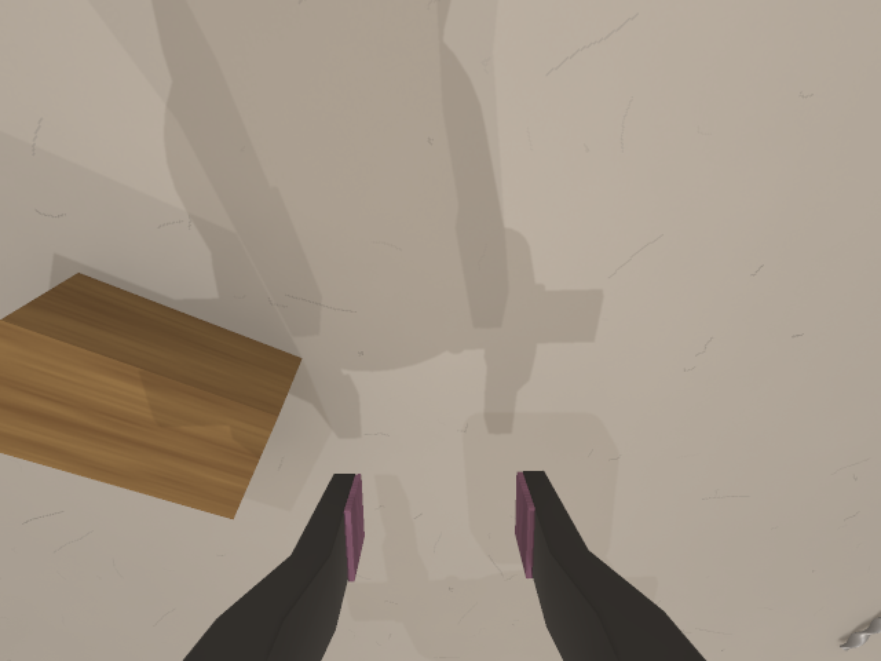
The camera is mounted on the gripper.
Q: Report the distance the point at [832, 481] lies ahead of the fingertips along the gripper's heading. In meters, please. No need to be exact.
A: about 0.04 m
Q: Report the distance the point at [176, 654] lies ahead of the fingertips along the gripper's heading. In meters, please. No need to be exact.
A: about 0.06 m
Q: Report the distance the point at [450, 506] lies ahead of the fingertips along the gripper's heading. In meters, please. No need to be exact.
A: about 0.04 m
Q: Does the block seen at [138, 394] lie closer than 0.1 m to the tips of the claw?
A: yep
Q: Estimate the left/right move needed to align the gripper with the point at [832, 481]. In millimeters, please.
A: right by 130 mm
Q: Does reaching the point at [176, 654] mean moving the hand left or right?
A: left
